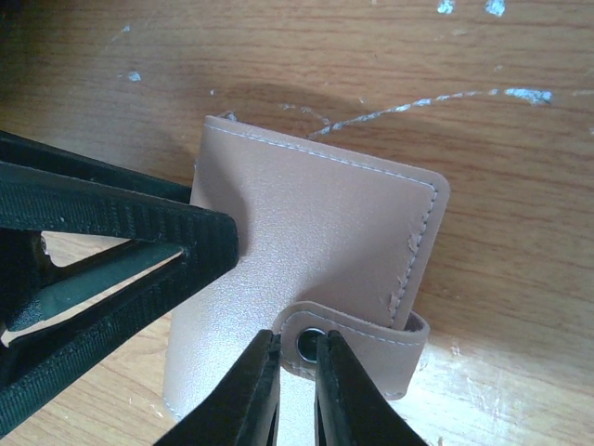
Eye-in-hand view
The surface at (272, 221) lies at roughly 104 millimetres from the camera.
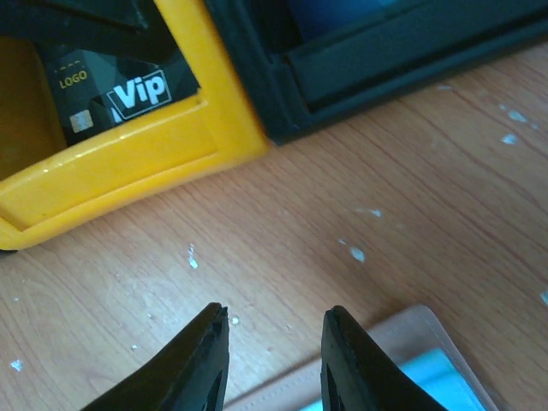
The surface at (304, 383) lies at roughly 134 millimetres from the camera.
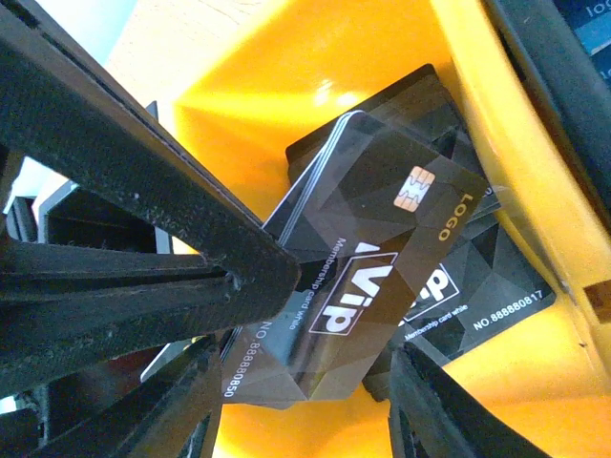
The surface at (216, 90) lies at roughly 158 millimetres from the camera.
